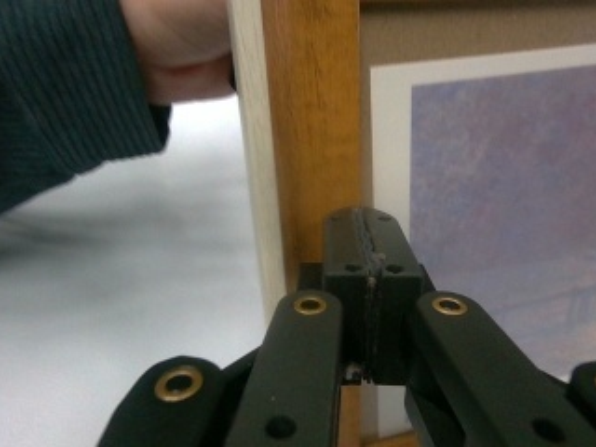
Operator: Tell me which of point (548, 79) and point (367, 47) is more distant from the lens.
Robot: Point (548, 79)
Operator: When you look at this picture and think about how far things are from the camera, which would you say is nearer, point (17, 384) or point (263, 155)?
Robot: Point (263, 155)
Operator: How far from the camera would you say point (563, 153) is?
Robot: About 0.143 m
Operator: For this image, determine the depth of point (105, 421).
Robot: About 0.181 m
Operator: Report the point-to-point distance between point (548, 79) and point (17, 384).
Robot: About 0.251 m
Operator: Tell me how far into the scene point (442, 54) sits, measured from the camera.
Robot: About 0.108 m
